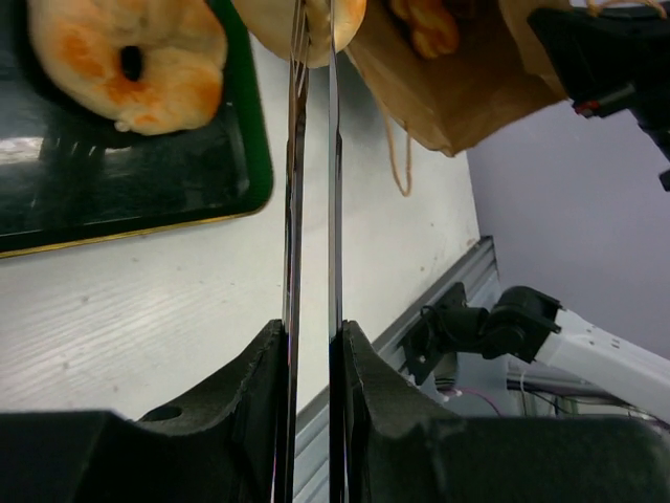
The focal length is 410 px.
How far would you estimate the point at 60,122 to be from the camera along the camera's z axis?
0.22 metres

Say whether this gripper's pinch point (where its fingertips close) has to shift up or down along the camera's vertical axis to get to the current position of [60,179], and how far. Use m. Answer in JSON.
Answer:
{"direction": "up", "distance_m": 0.065}

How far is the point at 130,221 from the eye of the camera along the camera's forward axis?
0.25 metres

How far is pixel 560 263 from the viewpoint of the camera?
2.458ft

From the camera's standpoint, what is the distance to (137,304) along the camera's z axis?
0.826ft

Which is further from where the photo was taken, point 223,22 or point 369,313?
point 369,313

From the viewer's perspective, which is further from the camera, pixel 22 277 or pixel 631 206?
pixel 631 206

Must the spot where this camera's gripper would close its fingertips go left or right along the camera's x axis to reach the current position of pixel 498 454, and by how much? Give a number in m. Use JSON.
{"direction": "right", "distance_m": 0.020}

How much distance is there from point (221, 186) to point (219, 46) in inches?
3.67

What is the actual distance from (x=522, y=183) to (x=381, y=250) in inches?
15.93

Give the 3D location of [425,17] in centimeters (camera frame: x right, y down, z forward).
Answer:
(9.6, -27.1, 46.2)

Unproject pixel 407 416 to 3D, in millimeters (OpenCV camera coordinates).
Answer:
(11, 27, 67)

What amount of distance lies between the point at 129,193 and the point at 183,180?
1.54 inches

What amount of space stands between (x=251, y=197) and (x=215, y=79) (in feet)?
0.29

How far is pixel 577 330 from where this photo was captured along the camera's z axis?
0.47m

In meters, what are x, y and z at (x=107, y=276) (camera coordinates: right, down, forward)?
(-0.138, 0.013, 0.238)

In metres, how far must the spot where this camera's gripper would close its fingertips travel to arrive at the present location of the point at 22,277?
0.17

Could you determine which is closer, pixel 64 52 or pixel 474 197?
pixel 64 52

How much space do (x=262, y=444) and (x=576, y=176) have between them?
75.3 centimetres

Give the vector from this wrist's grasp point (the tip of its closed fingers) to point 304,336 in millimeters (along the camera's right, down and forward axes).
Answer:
(-26, 50, 221)

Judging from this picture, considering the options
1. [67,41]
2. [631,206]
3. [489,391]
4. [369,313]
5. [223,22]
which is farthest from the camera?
[489,391]

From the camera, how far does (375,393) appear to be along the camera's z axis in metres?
0.08

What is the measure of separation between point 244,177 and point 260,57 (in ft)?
0.36

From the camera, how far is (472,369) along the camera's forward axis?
676 millimetres

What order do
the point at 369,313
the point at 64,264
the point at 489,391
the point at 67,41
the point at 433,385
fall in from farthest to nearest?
the point at 489,391 > the point at 433,385 > the point at 369,313 > the point at 64,264 > the point at 67,41

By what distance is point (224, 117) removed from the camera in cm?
30.6

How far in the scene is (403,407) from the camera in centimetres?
7.3
